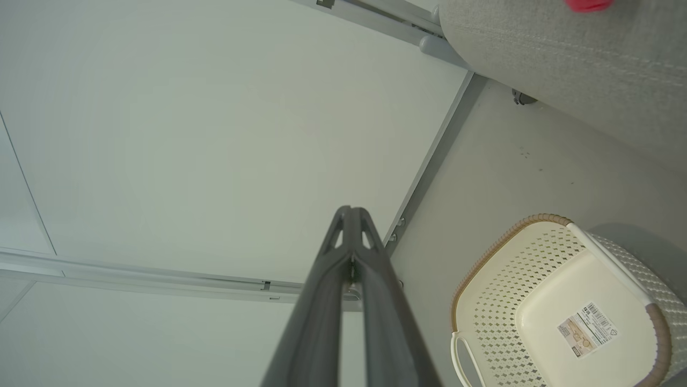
what depth is the seat at <564, 49> at
Options: 136 millimetres | 195 millimetres | 95 millimetres | 280 millimetres

195 millimetres

What is the true 3D distance from the basket at <516, 280> to the seat at <564, 49>?
Options: 266 millimetres | 418 millimetres

418 millimetres

Give the depth of pixel <267, 117> relative to the camera.
Options: 1164 millimetres | 720 millimetres | 445 millimetres | 1883 millimetres

720 millimetres

Work out how far pixel <497, 209> is from pixel <267, 117>.
Options: 295 millimetres | 635 millimetres | 2939 millimetres | 1366 millimetres

635 millimetres

Find which of the basket at <516, 280> and pixel <502, 142> lies farther from the camera.
Options: the basket at <516, 280> | pixel <502, 142>

pixel <502, 142>

How far from the camera would you say pixel <497, 209> is?
Options: 625 millimetres | 961 millimetres

625 millimetres

